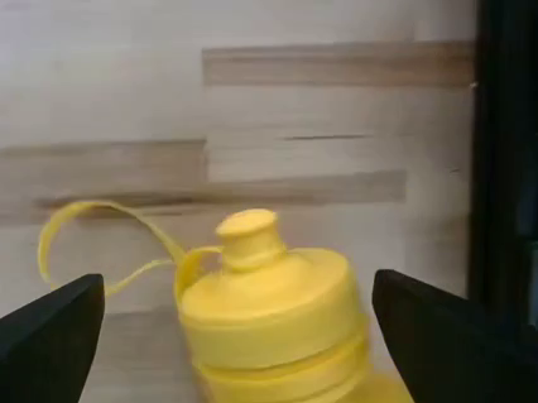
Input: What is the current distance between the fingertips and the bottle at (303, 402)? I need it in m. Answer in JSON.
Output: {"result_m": 0.031}
